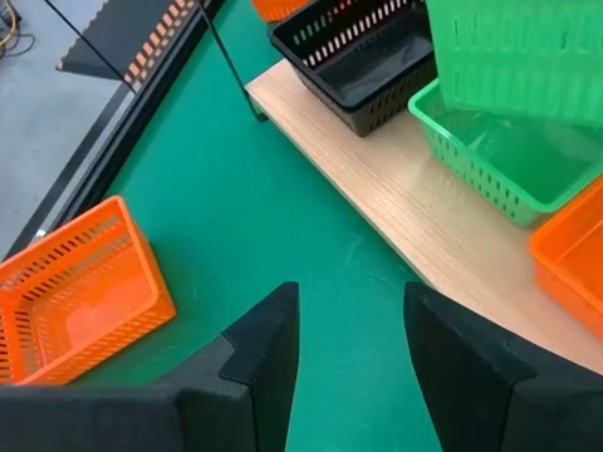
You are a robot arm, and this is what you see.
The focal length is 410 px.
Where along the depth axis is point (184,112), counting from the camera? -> approx. 48 cm
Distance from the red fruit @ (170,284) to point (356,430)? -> not visible
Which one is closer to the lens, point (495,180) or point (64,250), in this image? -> point (495,180)
